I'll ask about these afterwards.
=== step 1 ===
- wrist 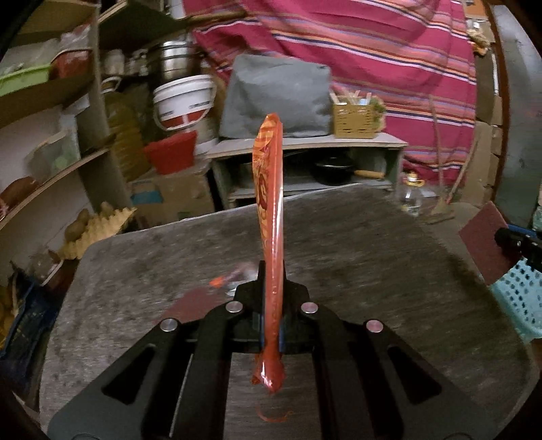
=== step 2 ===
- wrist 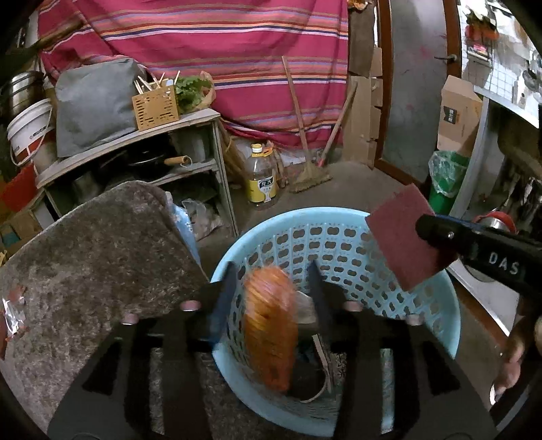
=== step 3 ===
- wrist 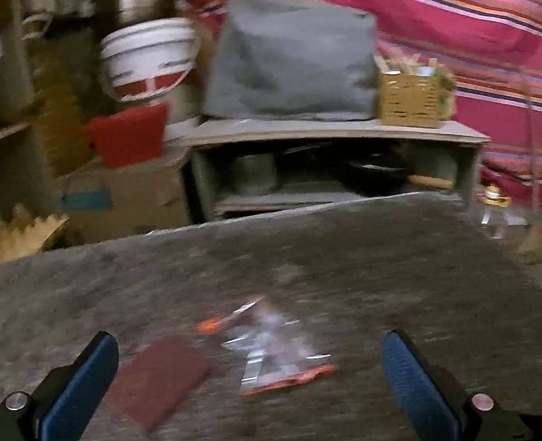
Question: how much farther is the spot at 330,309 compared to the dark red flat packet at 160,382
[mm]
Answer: 78 millimetres more distance.

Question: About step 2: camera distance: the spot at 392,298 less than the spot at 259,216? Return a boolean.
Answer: true

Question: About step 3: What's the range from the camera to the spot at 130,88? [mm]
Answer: Around 831 millimetres.

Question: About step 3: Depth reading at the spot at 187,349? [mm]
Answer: The spot at 187,349 sits about 236 millimetres away.

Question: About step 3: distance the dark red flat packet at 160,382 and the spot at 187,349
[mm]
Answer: Best guess: 36 millimetres.

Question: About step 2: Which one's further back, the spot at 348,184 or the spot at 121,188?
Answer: The spot at 348,184 is the farther one.

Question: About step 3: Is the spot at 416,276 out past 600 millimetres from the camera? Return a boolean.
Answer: false

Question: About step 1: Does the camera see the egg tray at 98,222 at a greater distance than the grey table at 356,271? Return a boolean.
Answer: true

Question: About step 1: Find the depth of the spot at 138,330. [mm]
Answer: Estimated at 212 millimetres.

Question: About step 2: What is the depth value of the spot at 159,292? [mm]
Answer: The spot at 159,292 sits about 176 millimetres away.

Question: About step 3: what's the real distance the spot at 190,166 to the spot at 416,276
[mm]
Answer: It comes to 634 millimetres.

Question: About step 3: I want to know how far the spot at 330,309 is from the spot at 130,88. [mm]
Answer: 855 millimetres

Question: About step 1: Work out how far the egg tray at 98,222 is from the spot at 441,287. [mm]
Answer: Roughly 1011 millimetres.

